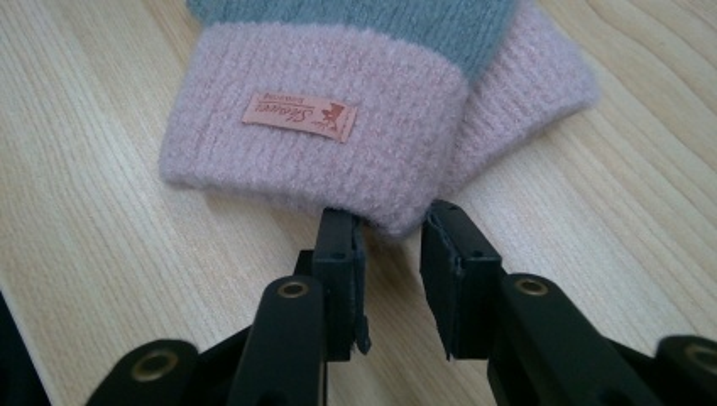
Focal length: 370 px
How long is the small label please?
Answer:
Approximately 3 cm.
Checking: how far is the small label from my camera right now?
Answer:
Approximately 11 cm.
